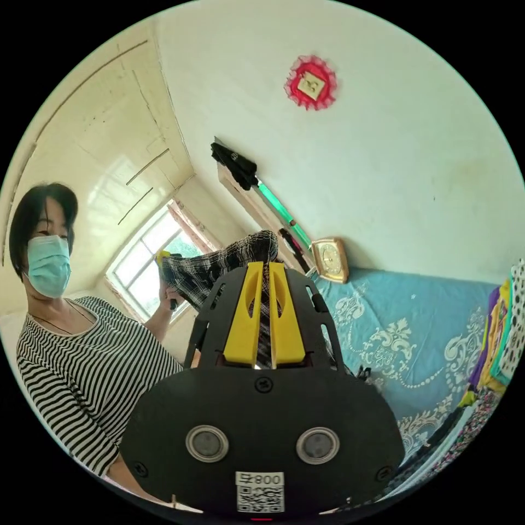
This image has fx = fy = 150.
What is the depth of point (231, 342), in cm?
6.4
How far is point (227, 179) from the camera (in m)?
1.97
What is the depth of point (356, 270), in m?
1.03
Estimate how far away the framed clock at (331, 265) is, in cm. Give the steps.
Physical size ≈ 34.9 cm
Edges: (325, 238), (335, 282)
Size in pixels = √((335 - 325)² + (282 - 238)²) = 45 px
Distance from the camera = focal length · physical size / size in pixels = 150 · 34.9 / 45 = 116.3 cm
